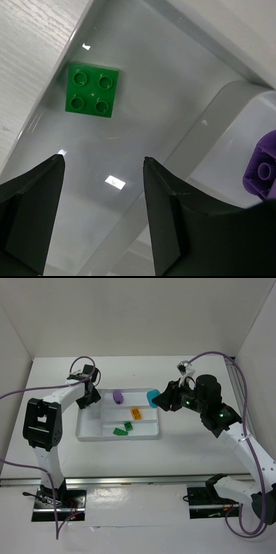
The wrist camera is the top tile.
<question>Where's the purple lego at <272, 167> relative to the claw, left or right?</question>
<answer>right</answer>
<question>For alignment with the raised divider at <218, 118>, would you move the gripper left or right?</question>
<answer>right</answer>
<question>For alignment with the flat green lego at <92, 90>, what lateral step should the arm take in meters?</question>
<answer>0.006 left</answer>
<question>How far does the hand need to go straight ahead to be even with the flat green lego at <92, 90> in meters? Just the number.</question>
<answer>0.036</answer>
